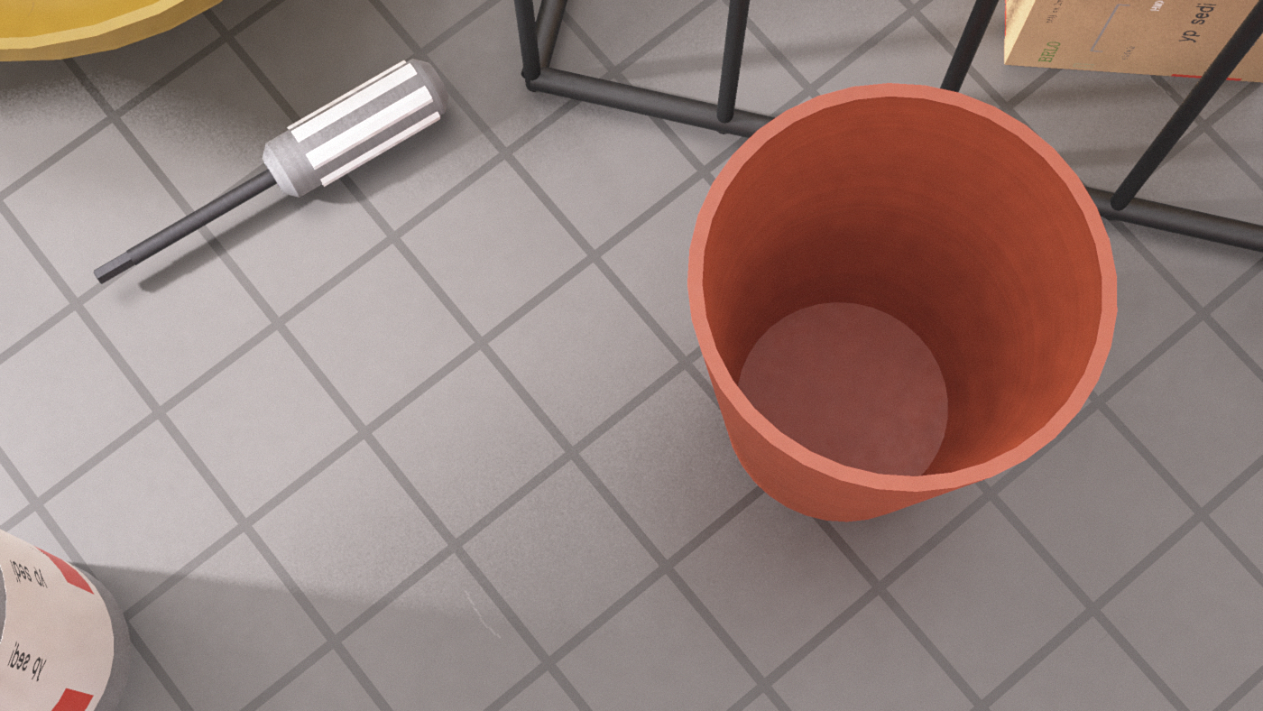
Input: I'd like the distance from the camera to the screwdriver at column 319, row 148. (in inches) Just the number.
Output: 17.4
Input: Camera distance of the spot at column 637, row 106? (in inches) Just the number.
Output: 17.9
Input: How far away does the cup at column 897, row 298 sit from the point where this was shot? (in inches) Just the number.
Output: 17.0
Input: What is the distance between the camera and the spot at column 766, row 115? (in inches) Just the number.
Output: 17.9
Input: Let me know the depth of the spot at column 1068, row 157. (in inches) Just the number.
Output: 18.1
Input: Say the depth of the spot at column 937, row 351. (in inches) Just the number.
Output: 17.1
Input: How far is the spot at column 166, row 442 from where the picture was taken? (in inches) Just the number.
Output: 17.2
